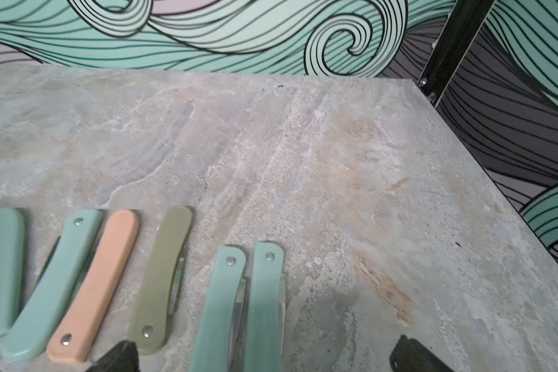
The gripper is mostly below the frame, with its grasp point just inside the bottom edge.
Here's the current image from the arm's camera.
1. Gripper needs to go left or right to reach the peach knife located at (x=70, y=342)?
Left
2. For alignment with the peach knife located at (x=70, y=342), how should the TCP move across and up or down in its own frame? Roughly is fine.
Left by 0.11 metres / down by 0.04 metres
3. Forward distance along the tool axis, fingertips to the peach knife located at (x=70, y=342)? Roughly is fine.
0.04 metres
